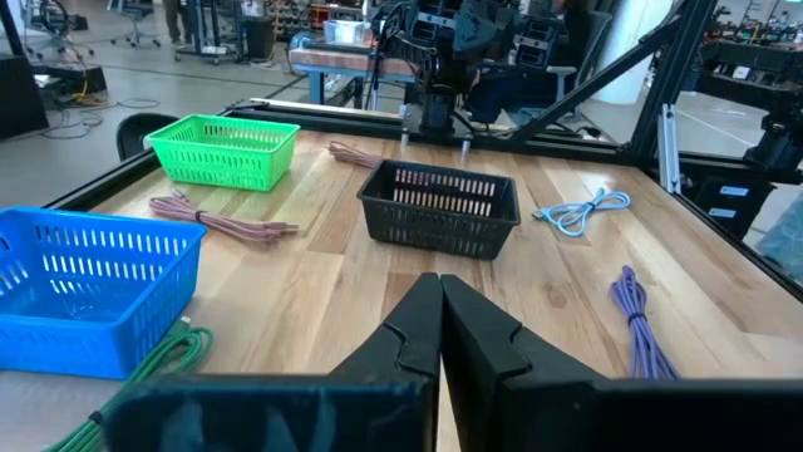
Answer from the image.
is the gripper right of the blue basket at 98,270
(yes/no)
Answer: Yes.
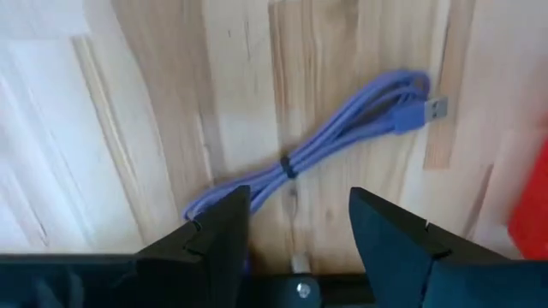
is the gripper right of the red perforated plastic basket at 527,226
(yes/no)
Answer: No.
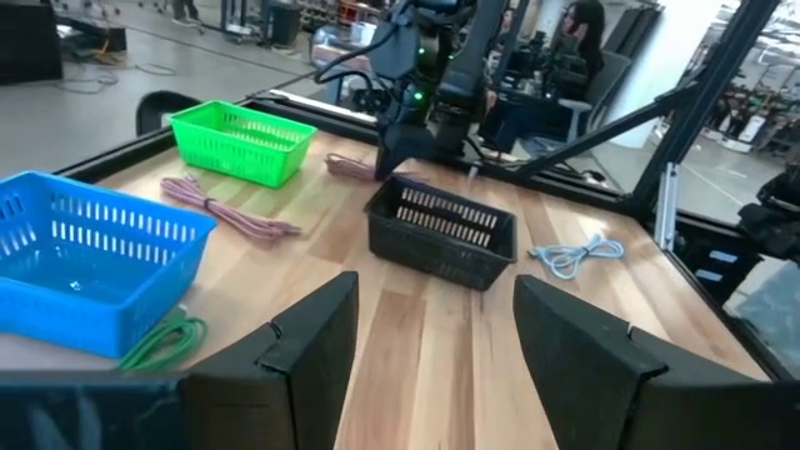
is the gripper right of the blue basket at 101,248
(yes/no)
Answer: Yes.
